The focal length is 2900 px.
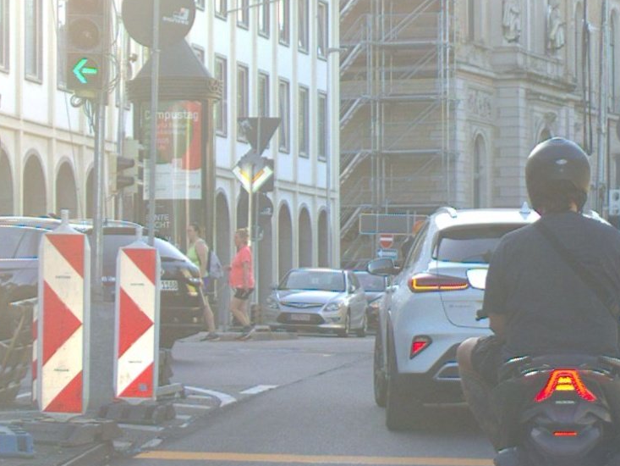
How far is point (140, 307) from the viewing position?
19342mm

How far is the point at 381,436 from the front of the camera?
61.9ft

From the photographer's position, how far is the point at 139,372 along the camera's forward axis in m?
19.3

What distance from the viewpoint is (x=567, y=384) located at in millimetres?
10880

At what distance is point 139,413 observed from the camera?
19.4 meters

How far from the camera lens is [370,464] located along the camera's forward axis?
16642mm

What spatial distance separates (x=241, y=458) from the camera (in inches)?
659

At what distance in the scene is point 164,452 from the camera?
17.0m

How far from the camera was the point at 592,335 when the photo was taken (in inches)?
434
